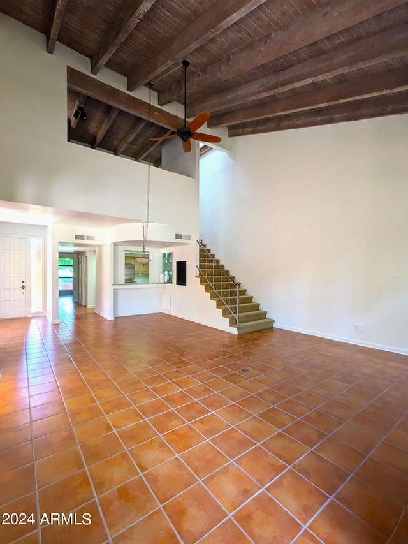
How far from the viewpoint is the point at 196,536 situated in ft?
4.98

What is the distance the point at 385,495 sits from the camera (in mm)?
1849

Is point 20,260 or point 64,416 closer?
point 64,416

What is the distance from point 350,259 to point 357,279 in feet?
1.37

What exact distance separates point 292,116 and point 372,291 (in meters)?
4.30

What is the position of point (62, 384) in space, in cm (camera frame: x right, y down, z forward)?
(-188, 149, 345)

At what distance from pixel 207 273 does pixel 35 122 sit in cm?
524

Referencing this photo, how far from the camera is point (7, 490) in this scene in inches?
71.1

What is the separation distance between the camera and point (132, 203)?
5711mm

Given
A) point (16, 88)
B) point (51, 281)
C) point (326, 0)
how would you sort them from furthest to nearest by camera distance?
point (51, 281) → point (16, 88) → point (326, 0)

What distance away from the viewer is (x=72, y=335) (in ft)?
19.1

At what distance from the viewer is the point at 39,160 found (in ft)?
14.7

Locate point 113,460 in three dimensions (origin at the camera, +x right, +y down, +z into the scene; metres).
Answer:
(-0.73, 1.53, 2.10)

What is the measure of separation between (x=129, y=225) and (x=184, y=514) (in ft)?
18.7

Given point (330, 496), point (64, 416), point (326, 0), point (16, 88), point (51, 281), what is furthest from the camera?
point (51, 281)

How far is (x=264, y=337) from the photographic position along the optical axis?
5883 mm

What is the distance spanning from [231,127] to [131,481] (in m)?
8.20

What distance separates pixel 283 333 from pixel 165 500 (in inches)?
193

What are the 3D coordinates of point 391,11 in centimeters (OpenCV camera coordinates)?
(232, -322, 321)

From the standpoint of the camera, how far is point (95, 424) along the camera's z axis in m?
2.58

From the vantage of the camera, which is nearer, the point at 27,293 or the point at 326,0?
the point at 326,0

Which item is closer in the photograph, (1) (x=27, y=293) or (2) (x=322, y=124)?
(2) (x=322, y=124)

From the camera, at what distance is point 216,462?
210cm
